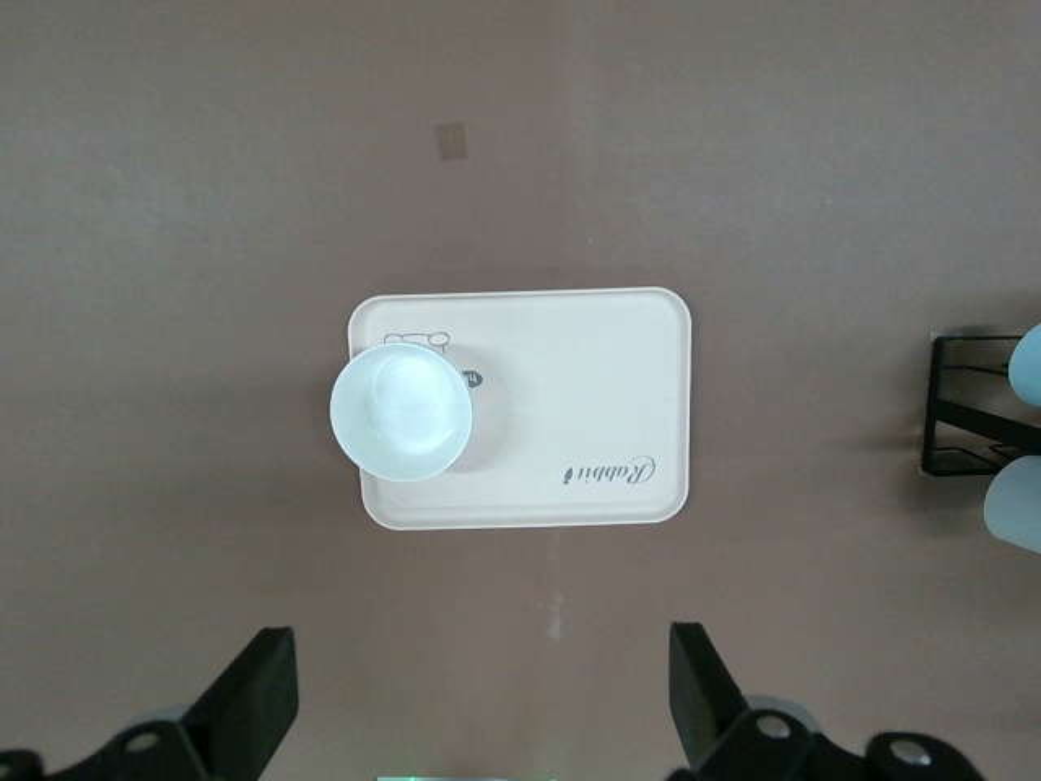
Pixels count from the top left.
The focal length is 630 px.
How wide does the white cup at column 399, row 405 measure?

It measures about 12 cm.

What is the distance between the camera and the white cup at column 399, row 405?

The white cup at column 399, row 405 sits about 57 cm away.

